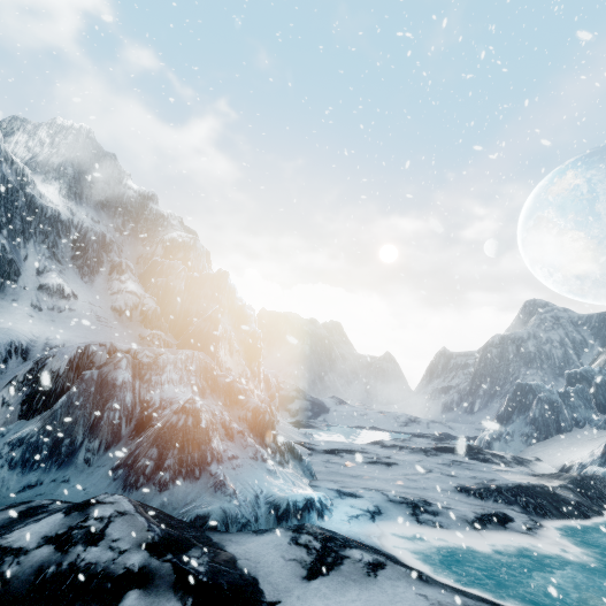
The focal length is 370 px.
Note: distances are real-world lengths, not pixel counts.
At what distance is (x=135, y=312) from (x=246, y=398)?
1496 cm

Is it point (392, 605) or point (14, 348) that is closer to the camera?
point (392, 605)

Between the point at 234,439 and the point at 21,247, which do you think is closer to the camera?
the point at 234,439

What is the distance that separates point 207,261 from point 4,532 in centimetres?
4512

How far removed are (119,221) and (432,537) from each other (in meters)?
37.9

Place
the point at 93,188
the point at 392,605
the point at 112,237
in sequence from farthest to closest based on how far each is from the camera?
the point at 93,188 > the point at 112,237 > the point at 392,605

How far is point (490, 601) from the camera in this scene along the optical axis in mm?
7856

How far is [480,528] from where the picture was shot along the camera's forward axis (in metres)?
12.9

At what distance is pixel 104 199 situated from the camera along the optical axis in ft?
125

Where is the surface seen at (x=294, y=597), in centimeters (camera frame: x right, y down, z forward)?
(-13, 540, 699)

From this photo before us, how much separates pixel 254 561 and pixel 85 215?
35.3 meters

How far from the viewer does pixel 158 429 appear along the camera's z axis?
41.5ft

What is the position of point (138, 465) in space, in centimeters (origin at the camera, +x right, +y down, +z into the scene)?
(-506, 499, 1180)

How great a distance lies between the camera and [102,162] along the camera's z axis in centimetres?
3996

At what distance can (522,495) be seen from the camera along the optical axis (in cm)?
1635

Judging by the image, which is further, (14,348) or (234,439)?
(14,348)

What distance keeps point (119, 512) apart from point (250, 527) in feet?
12.5

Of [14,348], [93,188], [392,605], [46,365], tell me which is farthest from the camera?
[93,188]

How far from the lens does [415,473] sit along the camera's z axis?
2138 centimetres

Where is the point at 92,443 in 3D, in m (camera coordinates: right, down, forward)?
(-6.93, 4.61, 12.64)

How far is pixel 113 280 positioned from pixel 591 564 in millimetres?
31730

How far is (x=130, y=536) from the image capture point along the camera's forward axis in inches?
299

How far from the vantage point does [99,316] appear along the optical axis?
981 inches
